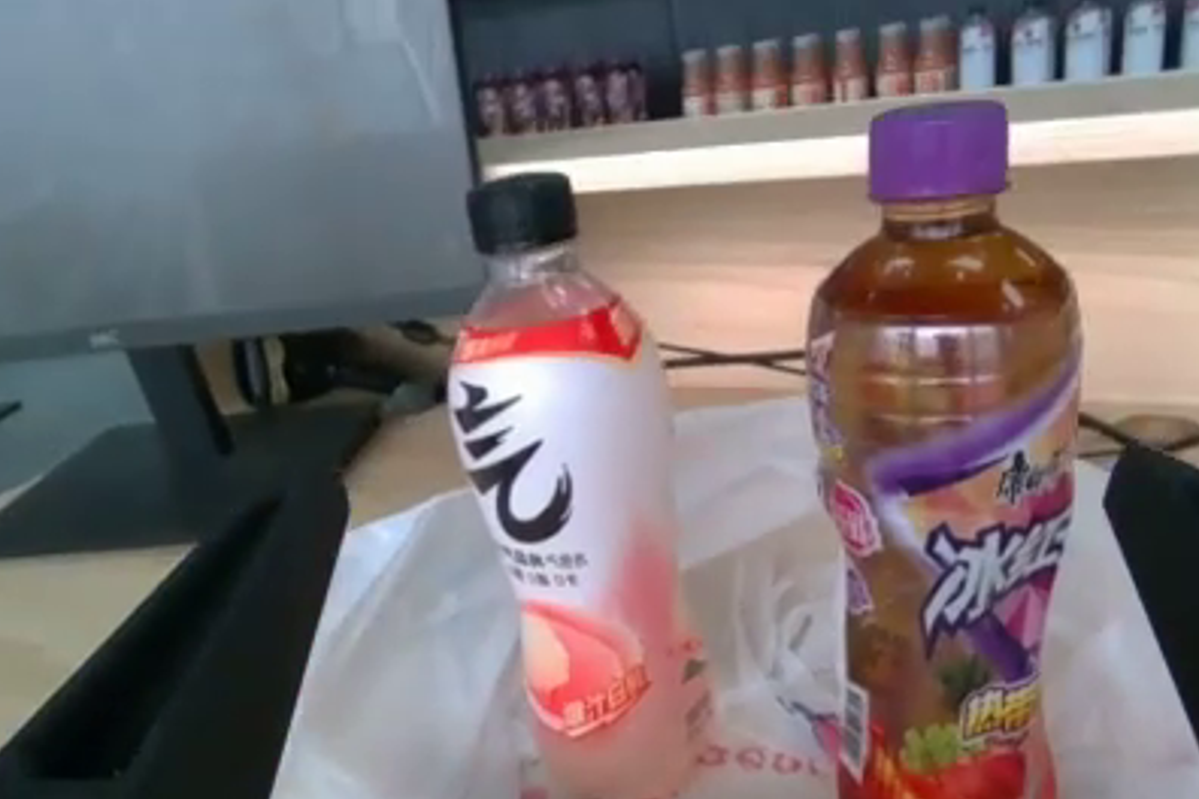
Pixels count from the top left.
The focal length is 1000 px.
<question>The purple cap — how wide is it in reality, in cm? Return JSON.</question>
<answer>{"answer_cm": 1.9}</answer>
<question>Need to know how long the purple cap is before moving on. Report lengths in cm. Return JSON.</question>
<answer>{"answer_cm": 2.8}</answer>
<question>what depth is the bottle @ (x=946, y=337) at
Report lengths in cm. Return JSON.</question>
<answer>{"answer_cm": 21.5}</answer>
